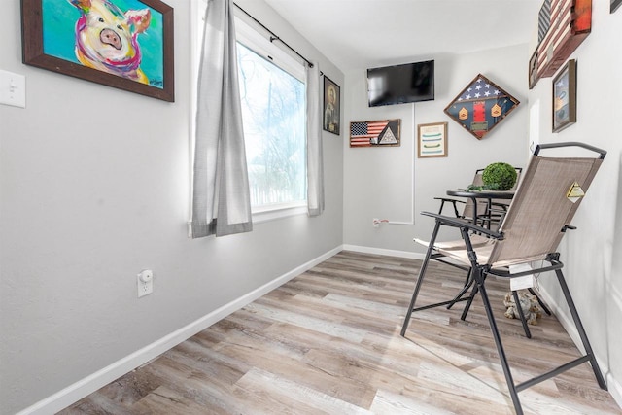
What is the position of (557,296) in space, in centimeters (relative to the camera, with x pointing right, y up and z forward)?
(170, -62, 217)

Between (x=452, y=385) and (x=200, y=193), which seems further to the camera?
(x=200, y=193)

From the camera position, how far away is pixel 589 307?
63.9 inches

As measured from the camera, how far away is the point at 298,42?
9.95ft

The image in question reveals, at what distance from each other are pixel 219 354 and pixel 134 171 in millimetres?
1052

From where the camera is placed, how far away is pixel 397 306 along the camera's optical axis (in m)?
2.35

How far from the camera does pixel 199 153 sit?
5.87 ft

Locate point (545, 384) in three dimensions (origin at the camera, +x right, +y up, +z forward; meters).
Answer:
(1.08, -0.81, 1.44)

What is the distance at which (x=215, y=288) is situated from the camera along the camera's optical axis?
2.09 metres

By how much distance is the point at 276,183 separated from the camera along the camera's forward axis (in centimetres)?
280

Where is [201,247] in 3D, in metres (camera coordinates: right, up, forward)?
(-0.68, -0.25, 1.96)

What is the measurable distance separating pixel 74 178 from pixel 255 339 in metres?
1.24

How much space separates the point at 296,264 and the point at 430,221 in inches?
68.0

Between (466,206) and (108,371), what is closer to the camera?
(108,371)

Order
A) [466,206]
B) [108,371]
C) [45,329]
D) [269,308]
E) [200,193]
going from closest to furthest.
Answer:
[45,329] < [108,371] < [200,193] < [269,308] < [466,206]

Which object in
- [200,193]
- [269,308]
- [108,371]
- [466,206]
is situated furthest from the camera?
[466,206]

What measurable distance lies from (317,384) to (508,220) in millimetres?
1103

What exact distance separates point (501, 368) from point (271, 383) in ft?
3.72

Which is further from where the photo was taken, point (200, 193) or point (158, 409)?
point (200, 193)

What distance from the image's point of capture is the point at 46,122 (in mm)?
1206

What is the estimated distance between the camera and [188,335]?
1.87m

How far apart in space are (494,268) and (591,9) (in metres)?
1.45

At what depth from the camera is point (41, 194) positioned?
120 cm
